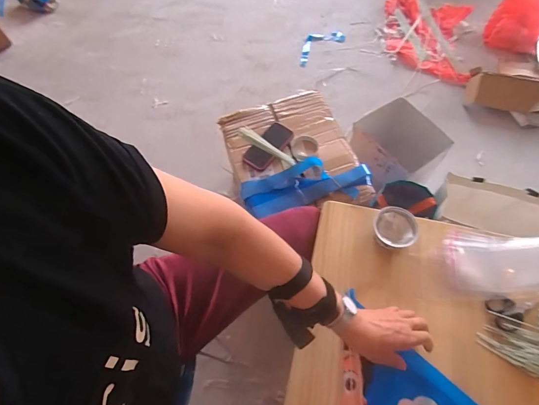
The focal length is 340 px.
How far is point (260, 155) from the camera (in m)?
1.01
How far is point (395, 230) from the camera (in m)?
0.64
